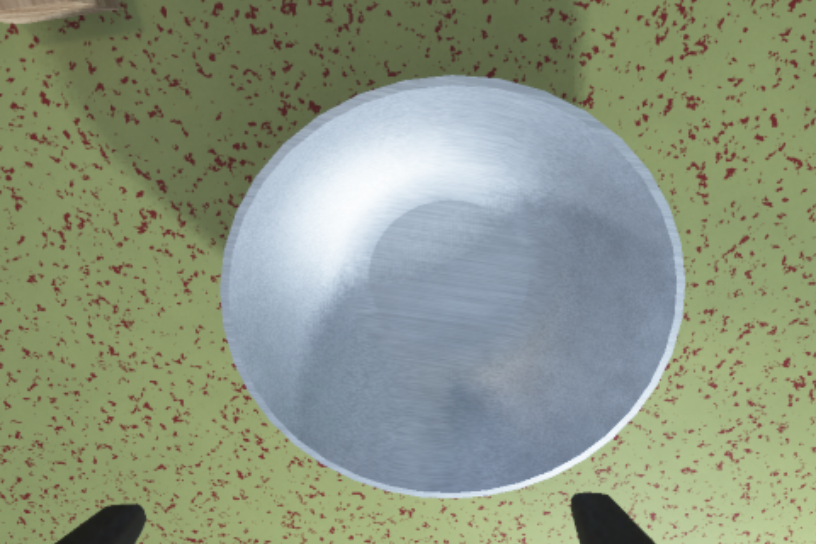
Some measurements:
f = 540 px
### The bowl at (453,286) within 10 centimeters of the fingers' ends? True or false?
False

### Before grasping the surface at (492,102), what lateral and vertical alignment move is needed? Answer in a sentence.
That's 3.3 centimeters right and 5.7 centimeters up.

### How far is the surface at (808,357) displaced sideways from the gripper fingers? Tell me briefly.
19.8 centimeters right, approximately.

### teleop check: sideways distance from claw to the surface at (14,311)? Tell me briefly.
18.3 centimeters left, roughly.

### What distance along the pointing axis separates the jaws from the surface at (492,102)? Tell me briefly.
12.4 centimeters more.

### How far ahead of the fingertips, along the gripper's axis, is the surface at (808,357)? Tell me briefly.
Still 16.2 centimeters.

